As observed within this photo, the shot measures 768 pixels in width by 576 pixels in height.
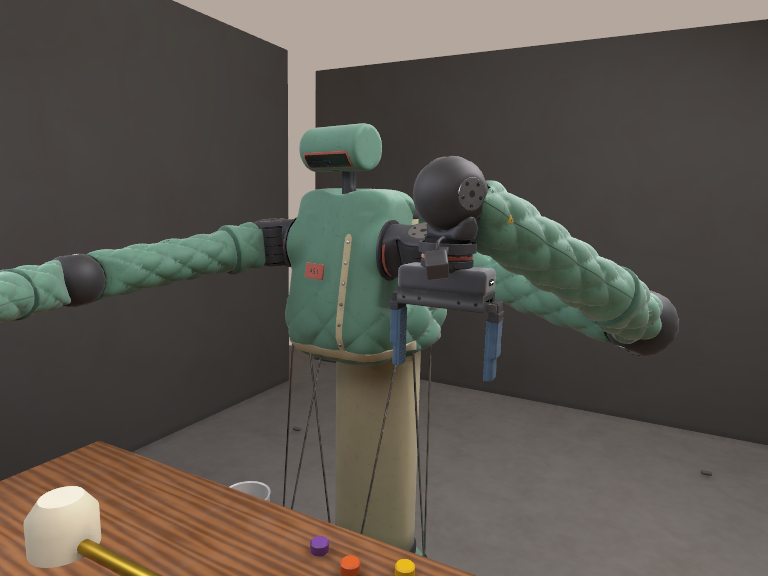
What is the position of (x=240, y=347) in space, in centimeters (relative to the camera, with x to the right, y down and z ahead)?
(-96.3, 39.9, 349.4)

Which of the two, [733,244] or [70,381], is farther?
[733,244]

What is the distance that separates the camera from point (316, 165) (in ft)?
4.478

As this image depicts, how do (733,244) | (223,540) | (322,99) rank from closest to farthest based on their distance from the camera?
(223,540)
(733,244)
(322,99)

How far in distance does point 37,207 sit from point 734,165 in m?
3.608

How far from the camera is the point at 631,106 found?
318.6 centimetres

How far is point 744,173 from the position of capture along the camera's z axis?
2.968 metres

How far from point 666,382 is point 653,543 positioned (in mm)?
1404

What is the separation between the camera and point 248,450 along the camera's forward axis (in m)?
2.866

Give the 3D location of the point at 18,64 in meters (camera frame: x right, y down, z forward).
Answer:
(-1.510, -0.923, 2.151)

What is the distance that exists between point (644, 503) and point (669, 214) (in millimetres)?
1707

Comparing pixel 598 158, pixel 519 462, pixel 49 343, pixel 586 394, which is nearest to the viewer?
pixel 49 343

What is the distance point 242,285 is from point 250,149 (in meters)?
0.892

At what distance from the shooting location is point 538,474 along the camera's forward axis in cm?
268.5

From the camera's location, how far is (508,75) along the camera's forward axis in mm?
3497

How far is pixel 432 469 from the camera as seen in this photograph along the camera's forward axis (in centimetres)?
270.9

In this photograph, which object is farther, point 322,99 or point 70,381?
point 322,99

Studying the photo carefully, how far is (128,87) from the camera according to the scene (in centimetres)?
259.6

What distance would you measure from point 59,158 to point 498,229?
2393 mm

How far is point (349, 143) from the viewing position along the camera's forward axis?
126.3 cm

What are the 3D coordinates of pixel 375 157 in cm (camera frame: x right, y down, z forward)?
(-2.2, -33.1, 132.3)

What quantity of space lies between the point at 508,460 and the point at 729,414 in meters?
1.467

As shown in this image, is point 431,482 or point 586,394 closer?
point 431,482
